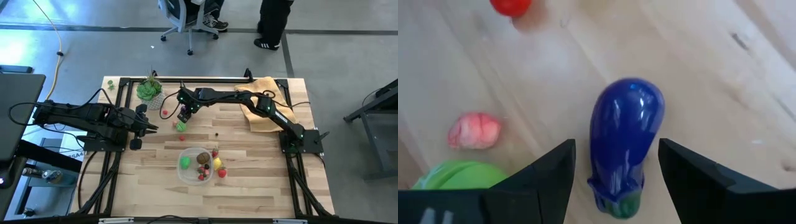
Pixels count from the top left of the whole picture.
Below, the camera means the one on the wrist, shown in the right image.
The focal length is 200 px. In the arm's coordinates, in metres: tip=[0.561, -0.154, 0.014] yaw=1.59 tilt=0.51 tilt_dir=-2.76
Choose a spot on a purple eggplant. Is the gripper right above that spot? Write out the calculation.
Purple eggplant: at (625, 137)
Where the gripper would land: (619, 147)
Offset right in the image ≈ 0.005 m
Offset up in the image ≈ 0.005 m
Image right, in the arm's axes = (cos(yaw), sin(yaw)) = (cos(1.59), sin(1.59)) = (-0.019, 1.000)
Image up, in the arm's axes = (-sin(yaw), cos(yaw)) = (-1.000, -0.019)
Move = offset right × image right + offset up × image up = 0.005 × (-0.019, 1.000) + 0.005 × (-1.000, -0.019) = (-0.005, 0.005) m
Goal = tip + move = (0.561, -0.154) + (-0.005, 0.005) = (0.556, -0.149) m
Length of the move = √((-0.005)² + 0.005²) = 0.007 m
Lined up (within 0.02 m)? 0.007 < 0.02, so yes
